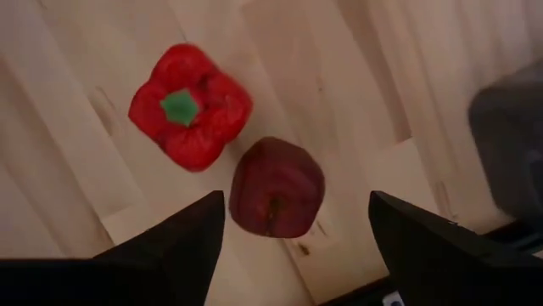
The red bell pepper width, in centimetres? A rough figure will do. Answer in JSON.
Answer: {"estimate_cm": 6}
Checking: how far is the red bell pepper from my camera right now, in centimetres? A rough figure will do. Answer in JSON.
Answer: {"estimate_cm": 15}
